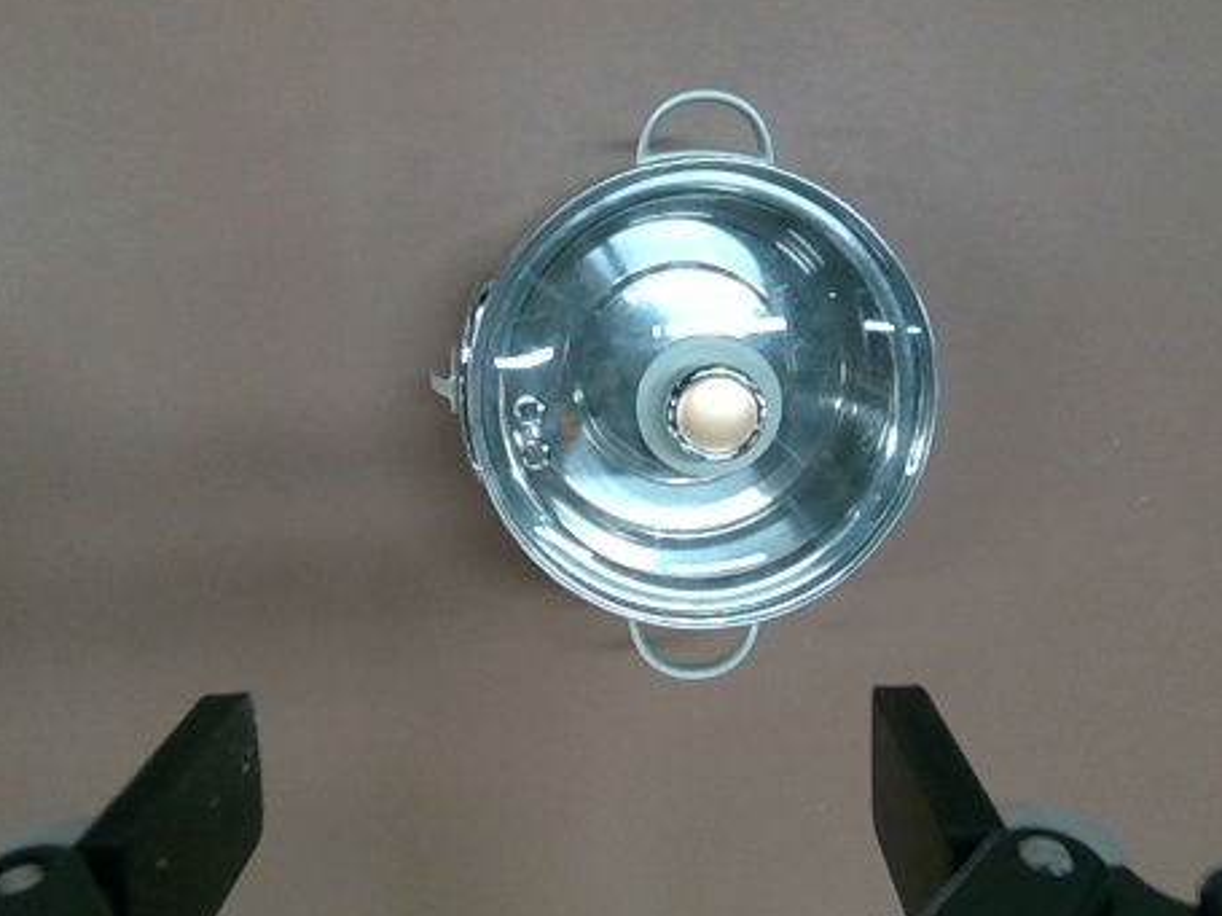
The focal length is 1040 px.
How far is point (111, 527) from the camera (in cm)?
64.5
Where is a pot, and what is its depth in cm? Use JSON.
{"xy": [702, 388], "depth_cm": 47.9}
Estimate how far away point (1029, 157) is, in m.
0.661
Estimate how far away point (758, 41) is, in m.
0.646
